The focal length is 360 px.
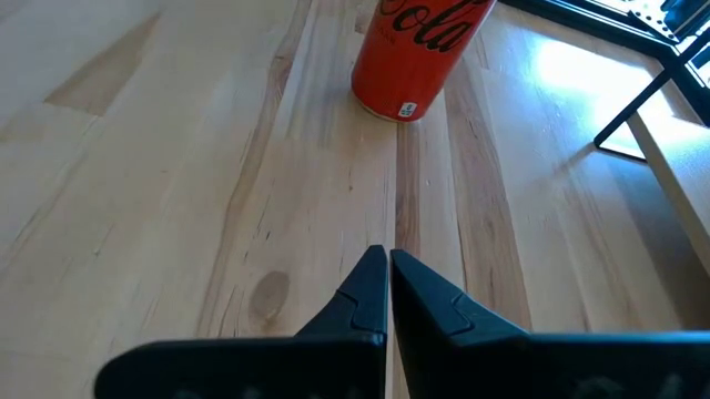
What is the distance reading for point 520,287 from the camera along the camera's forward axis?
226mm

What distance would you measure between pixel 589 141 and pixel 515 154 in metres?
0.10

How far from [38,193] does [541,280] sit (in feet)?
0.95

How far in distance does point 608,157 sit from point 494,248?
193 mm

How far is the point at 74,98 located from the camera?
0.687ft

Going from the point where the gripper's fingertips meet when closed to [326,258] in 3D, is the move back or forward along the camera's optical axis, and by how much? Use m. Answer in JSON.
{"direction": "forward", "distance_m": 0.090}

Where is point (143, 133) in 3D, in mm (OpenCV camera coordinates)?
(-129, -40, 210)

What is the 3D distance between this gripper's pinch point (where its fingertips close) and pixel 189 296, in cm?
11.2

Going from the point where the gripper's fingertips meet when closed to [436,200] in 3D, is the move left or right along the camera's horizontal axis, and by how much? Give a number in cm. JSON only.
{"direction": "right", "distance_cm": 4.0}

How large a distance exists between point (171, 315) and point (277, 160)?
107 millimetres

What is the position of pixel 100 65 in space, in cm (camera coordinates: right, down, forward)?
(-16.8, -8.7, 22.8)

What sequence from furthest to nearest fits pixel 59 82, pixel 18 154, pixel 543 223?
pixel 543 223 → pixel 59 82 → pixel 18 154

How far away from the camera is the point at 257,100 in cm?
25.1

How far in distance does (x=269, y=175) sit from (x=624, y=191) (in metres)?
0.30

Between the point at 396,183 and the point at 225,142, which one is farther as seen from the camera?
the point at 396,183

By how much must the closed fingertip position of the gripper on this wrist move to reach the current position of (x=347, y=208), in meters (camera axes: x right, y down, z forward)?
(-0.019, -0.014, 0.112)

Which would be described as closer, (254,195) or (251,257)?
(251,257)

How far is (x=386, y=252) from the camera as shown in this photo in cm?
21.2

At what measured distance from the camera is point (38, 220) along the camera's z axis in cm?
16.7

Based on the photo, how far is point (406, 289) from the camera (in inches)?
3.11

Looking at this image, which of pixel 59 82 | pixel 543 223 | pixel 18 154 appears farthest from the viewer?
pixel 543 223

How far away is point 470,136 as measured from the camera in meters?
0.30

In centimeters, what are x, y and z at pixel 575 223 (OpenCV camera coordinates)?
(16.4, 1.7, 27.4)

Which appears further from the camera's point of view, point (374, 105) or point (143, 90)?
point (374, 105)

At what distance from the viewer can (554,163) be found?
0.31 m

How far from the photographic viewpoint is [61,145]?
0.627ft

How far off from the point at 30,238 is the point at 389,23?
0.22m
